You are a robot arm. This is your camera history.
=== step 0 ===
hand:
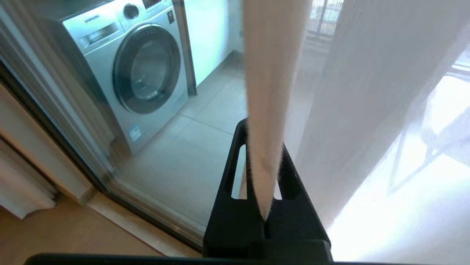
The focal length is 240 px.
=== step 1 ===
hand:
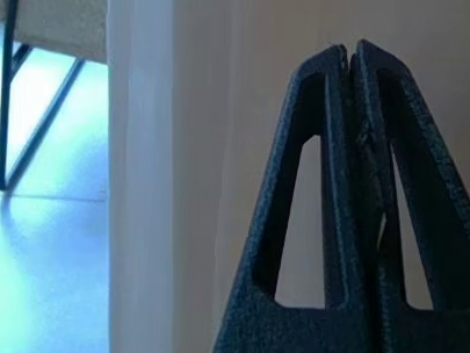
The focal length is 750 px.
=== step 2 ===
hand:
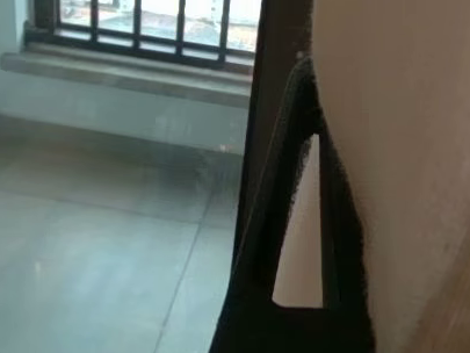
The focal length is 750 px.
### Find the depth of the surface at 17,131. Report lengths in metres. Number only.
2.342

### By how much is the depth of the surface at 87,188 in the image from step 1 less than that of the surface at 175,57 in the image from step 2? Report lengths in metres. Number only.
0.537

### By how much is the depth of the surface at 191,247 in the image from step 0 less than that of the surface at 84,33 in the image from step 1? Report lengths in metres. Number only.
0.342

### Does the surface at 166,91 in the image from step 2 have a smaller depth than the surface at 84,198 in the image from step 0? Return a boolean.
False

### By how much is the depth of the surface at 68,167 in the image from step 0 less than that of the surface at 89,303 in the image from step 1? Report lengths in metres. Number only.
0.372

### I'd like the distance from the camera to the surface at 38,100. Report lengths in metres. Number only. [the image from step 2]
2.291

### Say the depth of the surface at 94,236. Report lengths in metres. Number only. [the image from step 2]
2.000

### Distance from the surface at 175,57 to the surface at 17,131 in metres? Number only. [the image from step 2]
0.539

